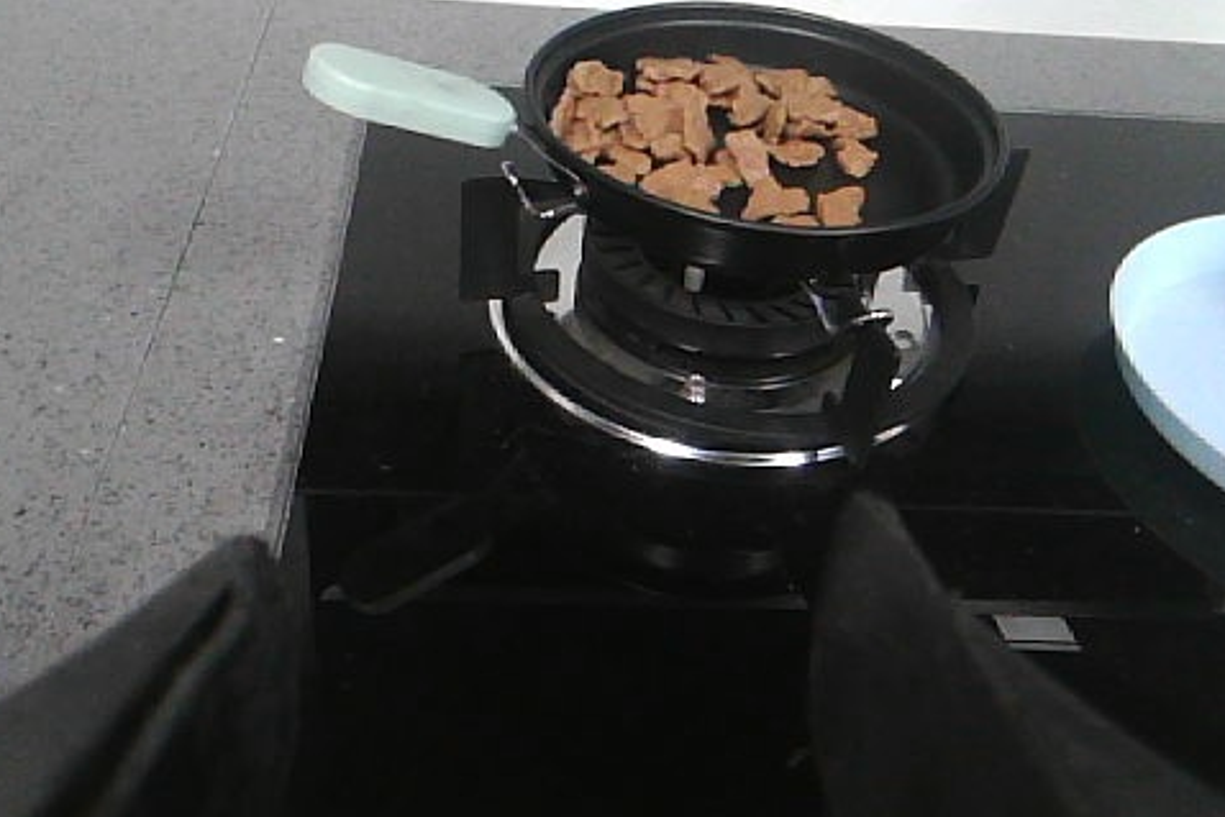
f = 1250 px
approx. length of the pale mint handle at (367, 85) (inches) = 2.5
